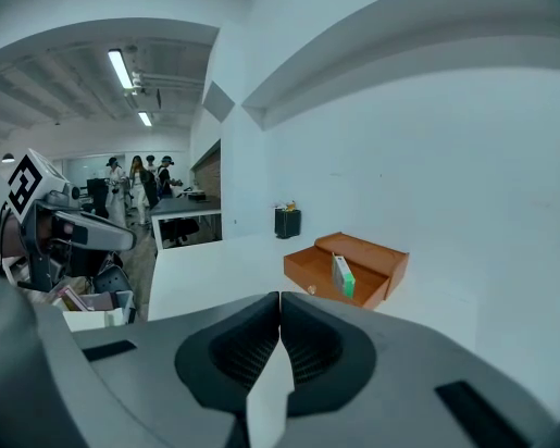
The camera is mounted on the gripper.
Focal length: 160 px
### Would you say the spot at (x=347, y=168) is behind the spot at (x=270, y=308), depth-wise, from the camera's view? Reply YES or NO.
YES

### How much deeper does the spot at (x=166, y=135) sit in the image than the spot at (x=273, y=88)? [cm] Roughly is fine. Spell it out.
Three hundred forty-six centimetres

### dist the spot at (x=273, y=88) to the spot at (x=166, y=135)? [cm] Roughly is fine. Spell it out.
Five hundred thirty-eight centimetres

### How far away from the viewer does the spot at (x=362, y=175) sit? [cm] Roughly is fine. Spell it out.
Forty-nine centimetres

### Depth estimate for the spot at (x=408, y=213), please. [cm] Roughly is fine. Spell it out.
Thirty-nine centimetres

